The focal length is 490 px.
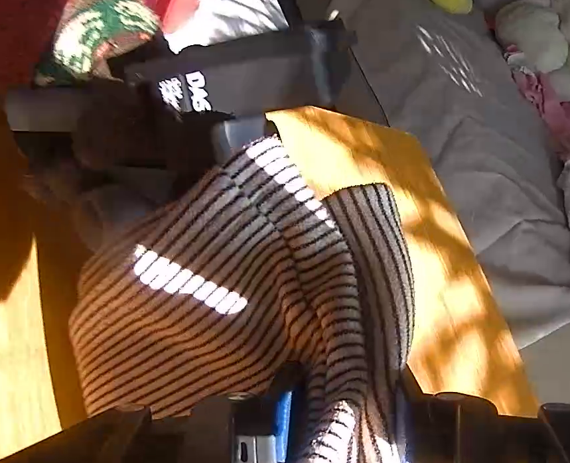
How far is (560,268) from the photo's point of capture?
780 millimetres

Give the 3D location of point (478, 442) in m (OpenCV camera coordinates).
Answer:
(0.032, 0.036, 0.075)

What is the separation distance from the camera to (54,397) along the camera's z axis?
0.228 metres

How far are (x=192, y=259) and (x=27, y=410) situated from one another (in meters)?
0.144

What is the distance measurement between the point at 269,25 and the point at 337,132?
0.401 metres

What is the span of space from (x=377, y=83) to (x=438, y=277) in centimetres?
89.5

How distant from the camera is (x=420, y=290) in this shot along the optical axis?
0.422 m

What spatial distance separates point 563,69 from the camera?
125.7 centimetres

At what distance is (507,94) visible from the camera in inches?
44.33

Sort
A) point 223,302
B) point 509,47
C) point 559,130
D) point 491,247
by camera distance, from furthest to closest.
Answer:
point 509,47 → point 559,130 → point 491,247 → point 223,302

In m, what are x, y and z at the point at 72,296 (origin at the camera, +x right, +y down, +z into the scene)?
(-0.122, 0.036, 0.264)

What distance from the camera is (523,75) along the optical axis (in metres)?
1.253

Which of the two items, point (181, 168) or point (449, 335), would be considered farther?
point (449, 335)

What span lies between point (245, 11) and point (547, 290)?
2.317ft

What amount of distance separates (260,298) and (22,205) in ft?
0.668

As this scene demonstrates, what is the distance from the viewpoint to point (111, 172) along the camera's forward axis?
0.205 metres

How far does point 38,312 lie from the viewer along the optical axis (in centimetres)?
24.8

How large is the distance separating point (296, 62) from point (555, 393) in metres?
0.796

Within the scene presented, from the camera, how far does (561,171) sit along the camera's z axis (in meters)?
1.016

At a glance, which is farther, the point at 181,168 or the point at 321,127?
the point at 321,127

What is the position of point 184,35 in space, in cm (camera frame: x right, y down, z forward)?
(-14.8, -28.1, 66.4)

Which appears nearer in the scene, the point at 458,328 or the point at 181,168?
the point at 181,168

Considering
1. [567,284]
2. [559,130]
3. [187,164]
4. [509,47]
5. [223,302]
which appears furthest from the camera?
[509,47]
